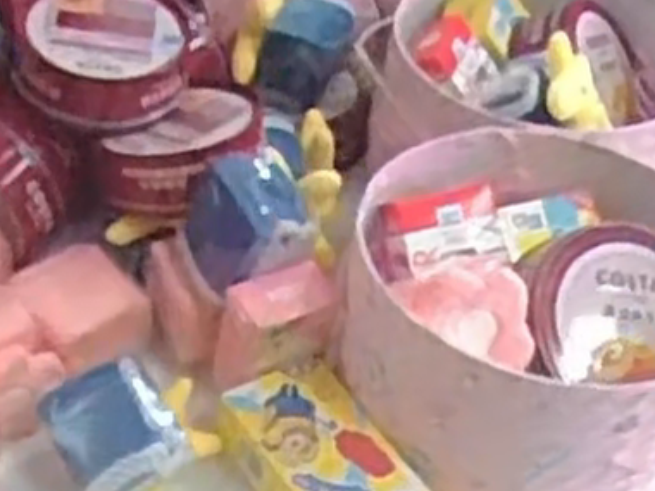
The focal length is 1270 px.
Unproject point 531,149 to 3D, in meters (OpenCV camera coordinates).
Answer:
(0.132, -0.064, 0.854)

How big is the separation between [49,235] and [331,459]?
10.16 inches

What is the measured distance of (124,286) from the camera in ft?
2.74

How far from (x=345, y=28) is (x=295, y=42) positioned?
0.153 ft

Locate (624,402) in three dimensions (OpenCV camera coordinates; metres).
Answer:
(0.157, 0.084, 0.709)

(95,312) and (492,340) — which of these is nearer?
(492,340)

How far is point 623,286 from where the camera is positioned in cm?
78.4

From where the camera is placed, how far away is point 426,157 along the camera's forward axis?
82.2 centimetres

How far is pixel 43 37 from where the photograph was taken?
82.4cm

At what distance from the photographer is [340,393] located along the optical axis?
802 mm

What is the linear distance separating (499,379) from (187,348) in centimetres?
23.4

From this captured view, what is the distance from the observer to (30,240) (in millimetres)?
853

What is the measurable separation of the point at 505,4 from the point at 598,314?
0.31 m

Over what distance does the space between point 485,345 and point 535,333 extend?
0.170 feet

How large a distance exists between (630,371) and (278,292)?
21.3 cm

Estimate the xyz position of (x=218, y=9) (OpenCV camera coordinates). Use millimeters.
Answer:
(-95, -206, 1095)

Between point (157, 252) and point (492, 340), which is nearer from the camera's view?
point (492, 340)

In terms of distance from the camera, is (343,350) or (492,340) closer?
(492,340)

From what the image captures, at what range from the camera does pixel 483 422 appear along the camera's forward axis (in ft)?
2.37

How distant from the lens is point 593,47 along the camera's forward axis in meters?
0.99

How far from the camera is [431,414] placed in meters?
0.74
